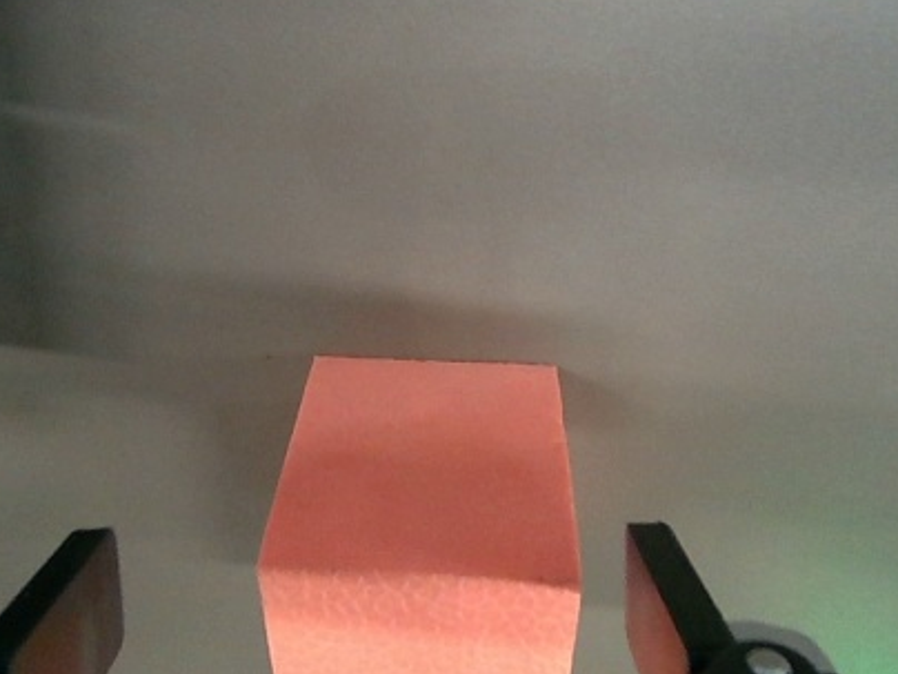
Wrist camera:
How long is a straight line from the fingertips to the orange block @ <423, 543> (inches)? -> 0.5 inches
